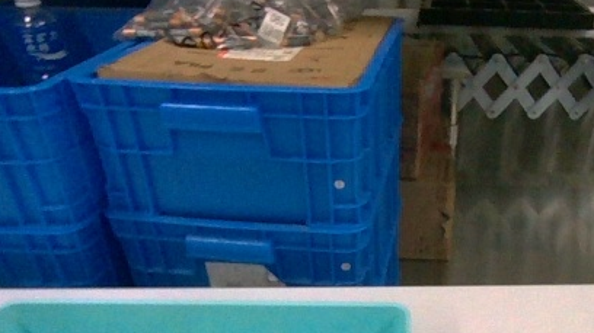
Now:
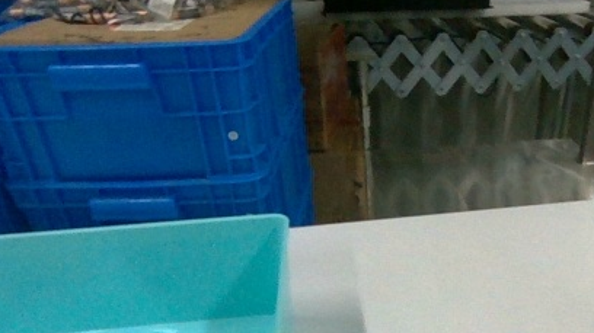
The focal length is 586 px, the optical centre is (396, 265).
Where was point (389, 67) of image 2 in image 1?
[482, 86]
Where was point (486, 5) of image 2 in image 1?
[590, 26]
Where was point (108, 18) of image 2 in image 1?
[218, 42]
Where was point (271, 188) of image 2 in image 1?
[369, 236]
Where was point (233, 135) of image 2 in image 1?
[340, 184]
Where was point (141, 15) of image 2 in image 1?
[251, 40]
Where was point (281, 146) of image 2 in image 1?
[382, 187]
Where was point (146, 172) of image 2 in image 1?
[245, 213]
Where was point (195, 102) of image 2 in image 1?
[305, 148]
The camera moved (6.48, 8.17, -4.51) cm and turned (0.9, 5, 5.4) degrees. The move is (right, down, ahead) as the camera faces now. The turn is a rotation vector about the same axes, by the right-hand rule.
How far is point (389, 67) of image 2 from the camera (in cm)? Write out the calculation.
Same point in image 1: (482, 86)
Lens distortion: small
Corrected for the turn = (482, 86) rotated by (-0.9, -5, -5.4) degrees = (414, 93)
Parallax in y = 93 − 67 = 26 px
Pixels from centre = 93 − 265 = -172 px
Depth = (focal length × move down − pixels from centre × move ahead) / parallax = (586 × 8.17 − (-172) × (-4.51)) / 26 = (4787.62 − 775.72) / 26 = 4011.9 / 26 = 154.3 cm
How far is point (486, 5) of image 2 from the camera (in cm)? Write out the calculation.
Same point in image 1: (590, 26)
Lens distortion: small
Corrected for the turn = (590, 26) rotated by (-0.9, -5, -5.4) degrees = (512, 28)
Parallax in x = 512 − 486 = 26 px
Pixels from centre = 512 − 396 = 116 px
Depth = (focal length × move right − pixels from centre × move ahead) / parallax = (586 × 6.48 − 116 × (-4.51)) / 26 = (3797.28 − (-523.16)) / 26 = 4320.44 / 26 = 166.2 cm
